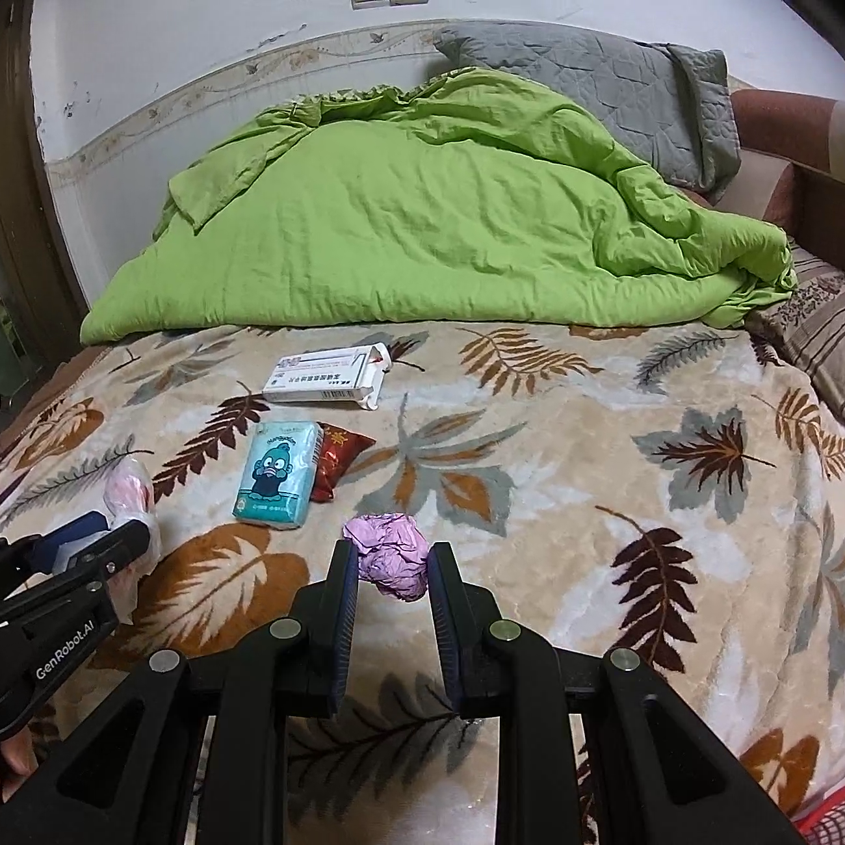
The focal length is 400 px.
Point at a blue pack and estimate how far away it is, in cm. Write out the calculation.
Pixel: (278, 476)
Edges: (267, 525), (289, 422)
Size in the image = sqrt((289 - 267)^2 + (525 - 422)^2) = 105 px
Actual size ≈ 7.5 cm
Depth = focal length * actual size / size in the image = 400 * 7.5 / 105 = 28.6 cm
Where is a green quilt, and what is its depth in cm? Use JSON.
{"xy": [473, 195], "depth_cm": 51.4}
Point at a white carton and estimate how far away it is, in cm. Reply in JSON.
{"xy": [350, 374], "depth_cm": 35.2}
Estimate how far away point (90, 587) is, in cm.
11.3
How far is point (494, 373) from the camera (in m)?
0.389
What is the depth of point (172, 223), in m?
0.582
